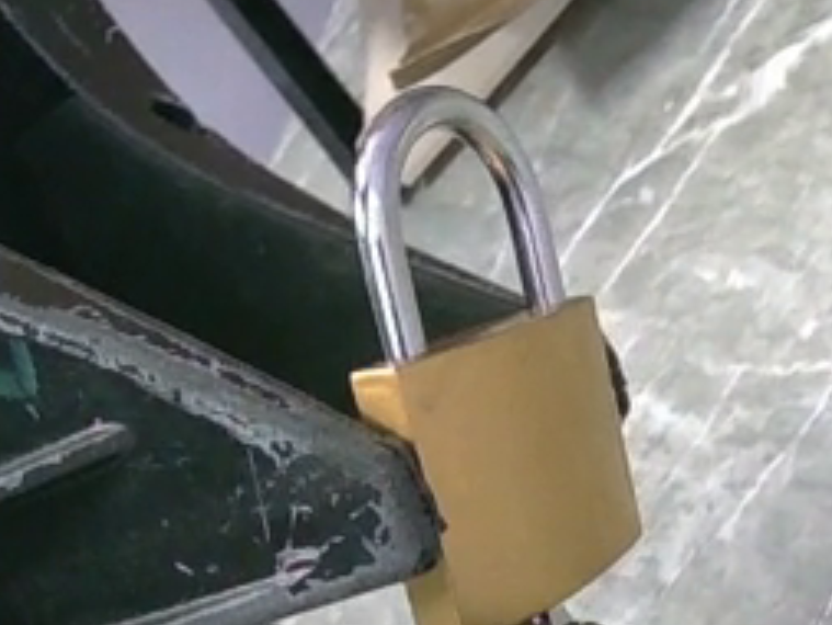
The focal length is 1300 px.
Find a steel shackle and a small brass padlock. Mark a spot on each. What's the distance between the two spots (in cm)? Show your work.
Steel shackle: pixel (425, 113), depth ≈ 13.5 cm
Small brass padlock: pixel (504, 409), depth ≈ 13.5 cm
Difference in the image plane ≈ 3.2 cm
Depth difference = 13.5 - 13.5 = 0.0 cm
Total distance = √(difference in the image plane² + depth difference²) = √(3.2² + 0.0²) = 3.2 cm
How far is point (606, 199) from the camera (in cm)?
40.6
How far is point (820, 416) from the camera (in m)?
0.30
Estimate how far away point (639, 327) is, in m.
0.37
